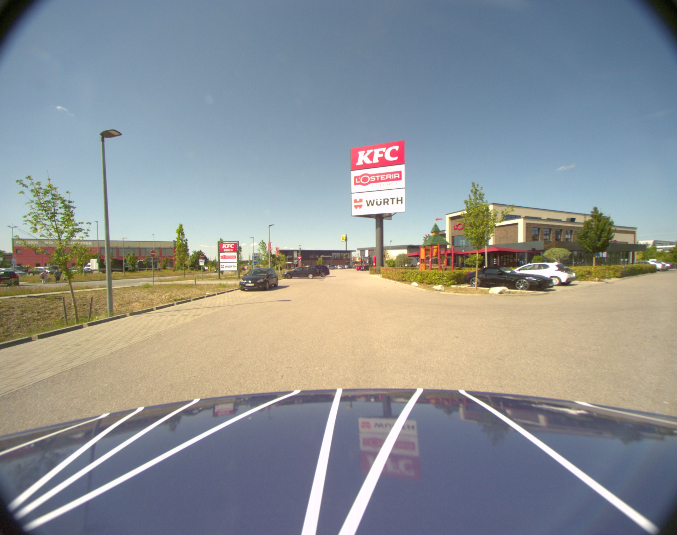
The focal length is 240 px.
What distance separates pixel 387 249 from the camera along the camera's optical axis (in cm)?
5298

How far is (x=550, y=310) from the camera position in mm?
8026

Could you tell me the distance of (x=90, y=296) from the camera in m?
13.7

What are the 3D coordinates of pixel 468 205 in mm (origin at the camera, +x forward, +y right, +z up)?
(13088, 7074, 3554)

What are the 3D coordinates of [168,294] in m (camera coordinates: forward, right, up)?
(15.14, -10.93, -1.51)

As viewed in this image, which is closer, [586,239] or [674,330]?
[674,330]

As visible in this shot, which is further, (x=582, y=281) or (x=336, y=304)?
(x=582, y=281)

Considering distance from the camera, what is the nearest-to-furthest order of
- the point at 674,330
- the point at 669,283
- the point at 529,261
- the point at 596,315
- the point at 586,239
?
the point at 674,330
the point at 596,315
the point at 669,283
the point at 586,239
the point at 529,261

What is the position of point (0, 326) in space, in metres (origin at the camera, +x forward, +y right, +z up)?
(9.60, -13.69, -2.29)

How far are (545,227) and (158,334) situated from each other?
39.5 meters

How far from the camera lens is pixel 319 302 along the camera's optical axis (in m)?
10.9

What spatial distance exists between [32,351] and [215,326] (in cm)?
349

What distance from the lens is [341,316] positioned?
308 inches

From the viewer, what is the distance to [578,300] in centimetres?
1008

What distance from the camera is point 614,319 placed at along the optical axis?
6.68 m

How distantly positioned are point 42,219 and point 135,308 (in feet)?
18.4

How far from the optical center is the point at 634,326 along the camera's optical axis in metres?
5.94

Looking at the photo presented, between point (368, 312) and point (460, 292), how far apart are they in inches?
279

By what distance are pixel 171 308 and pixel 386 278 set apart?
19.3 m

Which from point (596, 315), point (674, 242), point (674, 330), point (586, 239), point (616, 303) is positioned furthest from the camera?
point (674, 242)

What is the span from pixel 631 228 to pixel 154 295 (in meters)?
64.6

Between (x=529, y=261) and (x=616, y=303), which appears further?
(x=529, y=261)

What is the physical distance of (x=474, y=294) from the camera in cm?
1216
